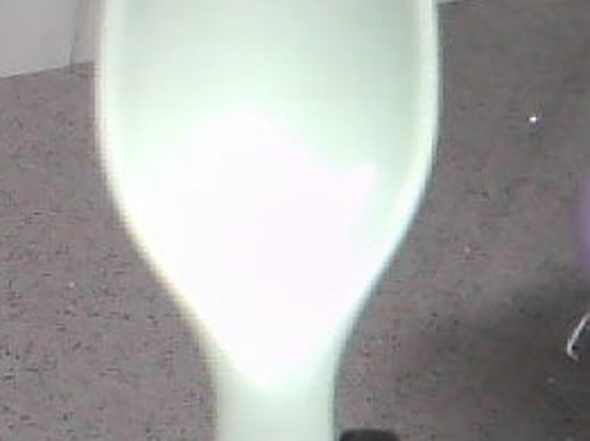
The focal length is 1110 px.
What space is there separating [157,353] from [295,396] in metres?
0.537

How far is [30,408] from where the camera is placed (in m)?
0.601

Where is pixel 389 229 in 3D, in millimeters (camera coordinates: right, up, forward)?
(12, -1, 139)

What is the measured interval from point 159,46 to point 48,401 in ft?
1.631

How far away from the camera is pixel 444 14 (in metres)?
0.994

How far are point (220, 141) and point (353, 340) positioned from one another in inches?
21.53

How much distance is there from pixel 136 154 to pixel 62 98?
26.83 inches

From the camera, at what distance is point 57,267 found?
678 mm

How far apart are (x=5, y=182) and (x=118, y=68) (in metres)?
0.609

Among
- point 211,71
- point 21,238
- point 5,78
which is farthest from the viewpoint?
point 5,78

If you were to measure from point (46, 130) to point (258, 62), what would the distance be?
64.8 cm

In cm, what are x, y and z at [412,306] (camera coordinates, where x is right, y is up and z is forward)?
(7.5, -5.5, 71.4)

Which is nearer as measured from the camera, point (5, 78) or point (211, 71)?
point (211, 71)

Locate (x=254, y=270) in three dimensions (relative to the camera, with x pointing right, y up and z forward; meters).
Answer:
(-0.005, -0.006, 0.133)

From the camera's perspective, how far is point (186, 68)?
5.51 inches

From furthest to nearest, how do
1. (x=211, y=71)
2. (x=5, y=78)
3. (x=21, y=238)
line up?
(x=5, y=78)
(x=21, y=238)
(x=211, y=71)

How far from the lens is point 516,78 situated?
95.1cm

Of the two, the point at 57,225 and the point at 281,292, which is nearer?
the point at 281,292

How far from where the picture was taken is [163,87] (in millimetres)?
139

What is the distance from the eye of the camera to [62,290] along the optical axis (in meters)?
0.667

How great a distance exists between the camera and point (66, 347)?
63.5 centimetres

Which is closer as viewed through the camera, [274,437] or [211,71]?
[274,437]

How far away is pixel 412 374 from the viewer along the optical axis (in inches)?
26.41
